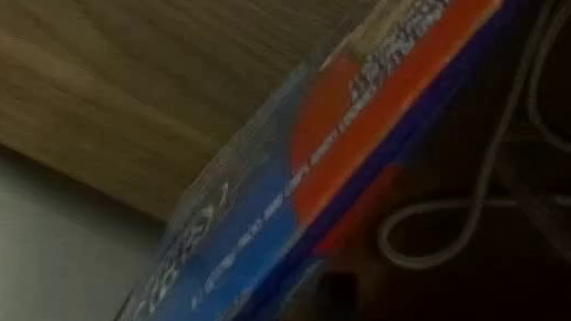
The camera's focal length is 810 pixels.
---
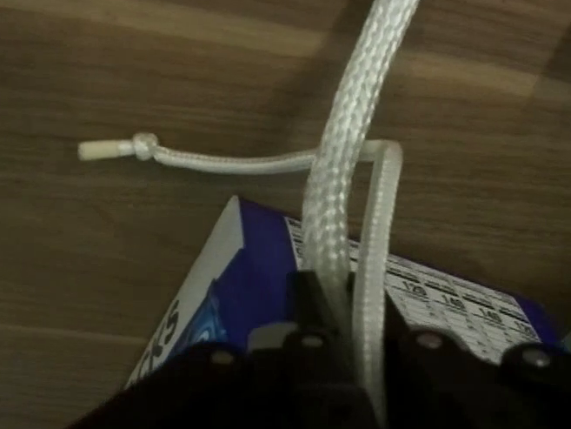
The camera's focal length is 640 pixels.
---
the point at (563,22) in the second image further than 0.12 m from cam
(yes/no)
yes
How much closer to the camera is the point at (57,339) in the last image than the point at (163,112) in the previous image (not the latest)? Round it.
0.10 m
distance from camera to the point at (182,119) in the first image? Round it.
0.41 m
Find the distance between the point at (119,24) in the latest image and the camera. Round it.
0.22 m
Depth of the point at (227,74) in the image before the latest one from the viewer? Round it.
0.40 m
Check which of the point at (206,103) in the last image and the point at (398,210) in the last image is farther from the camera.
the point at (398,210) in the last image
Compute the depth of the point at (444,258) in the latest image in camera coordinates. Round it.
0.31 m
